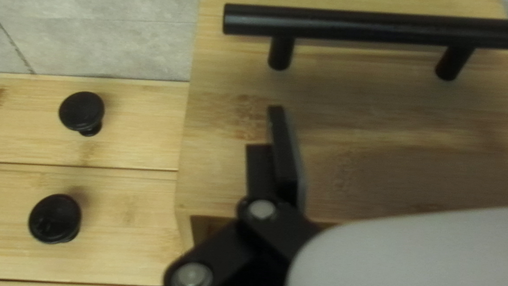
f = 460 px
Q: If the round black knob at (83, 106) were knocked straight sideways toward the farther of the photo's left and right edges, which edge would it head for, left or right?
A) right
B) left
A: A
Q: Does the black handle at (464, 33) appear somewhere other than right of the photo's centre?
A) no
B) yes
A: A
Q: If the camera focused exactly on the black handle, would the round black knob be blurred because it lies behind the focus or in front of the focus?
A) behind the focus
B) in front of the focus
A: A
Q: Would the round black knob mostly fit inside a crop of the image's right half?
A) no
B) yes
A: A
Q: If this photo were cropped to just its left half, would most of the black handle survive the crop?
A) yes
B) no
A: B
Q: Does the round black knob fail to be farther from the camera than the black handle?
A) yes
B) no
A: B
